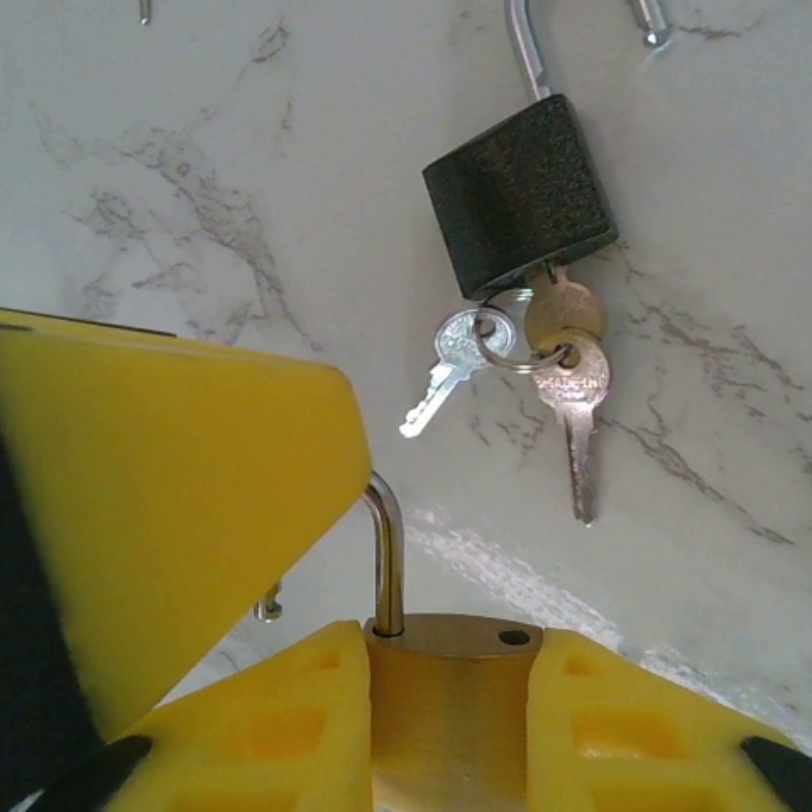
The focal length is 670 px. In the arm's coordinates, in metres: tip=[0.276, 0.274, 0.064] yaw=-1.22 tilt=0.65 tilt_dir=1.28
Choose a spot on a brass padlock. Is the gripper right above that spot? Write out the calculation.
Brass padlock: pixel (450, 675)
Going straight down, the gripper lands at: (448, 668)
Gap right in the picture ≈ 0.005 m
Gap up in the picture ≈ 0.003 m
Picture right, in the arm's axes = (cos(yaw), sin(yaw)) = (cos(-1.22), sin(-1.22)) = (0.344, -0.939)
Picture up, in the arm's axes = (-sin(yaw), cos(yaw)) = (0.939, 0.344)
Move = gap right · picture right + gap up · picture up = 0.005 · (0.344, -0.939) + 0.003 · (0.939, 0.344) = (0.005, -0.004) m
Target = tip + move = (0.276, 0.274) + (0.005, -0.004) = (0.281, 0.270) m
Length of the move = √(0.005² + (-0.004)²) = 0.006 m
Lined up (within 0.02 m)? 0.006 < 0.02, so yes
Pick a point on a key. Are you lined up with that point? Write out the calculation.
Key: pixel (457, 354)
Going straight down, the gripper lands at: (448, 668)
Gap right in the picture ≈ -0.024 m
Gap up in the picture ≈ 0.045 m
Picture right, in the arm's axes = (cos(yaw), sin(yaw)) = (cos(-1.22), sin(-1.22)) = (0.344, -0.939)
Picture up, in the arm's axes = (-sin(yaw), cos(yaw)) = (0.939, 0.344)
Move = gap right · picture right + gap up · picture up = -0.024 · (0.344, -0.939) + 0.045 · (0.939, 0.344) = (0.034, 0.038) m
Target = tip + move = (0.276, 0.274) + (0.034, 0.038) = (0.310, 0.312) m
Length of the move = √(0.034² + 0.038²) = 0.051 m
Lined up (within 0.02 m)? 0.051 ≥ 0.02, so no
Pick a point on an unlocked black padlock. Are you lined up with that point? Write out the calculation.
Unlocked black padlock: pixel (518, 198)
Going straight down, the gripper lands at: (448, 668)
Gap right in the picture ≈ -0.007 m, after correcting for the viewing angle (in raw pixels, the point is right of the landing spot)
Gap up in the picture ≈ 0.073 m
Picture right, in the arm's axes = (cos(yaw), sin(yaw)) = (cos(-1.22), sin(-1.22)) = (0.344, -0.939)
Picture up, in the arm's axes = (-sin(yaw), cos(yaw)) = (0.939, 0.344)
Move = gap right · picture right + gap up · picture up = -0.007 · (0.344, -0.939) + 0.073 · (0.939, 0.344) = (0.066, 0.032) m
Target = tip + move = (0.276, 0.274) + (0.066, 0.032) = (0.342, 0.306) m
Length of the move = √(0.066² + 0.032²) = 0.073 m
Lined up (within 0.02 m)? 0.073 ≥ 0.02, so no
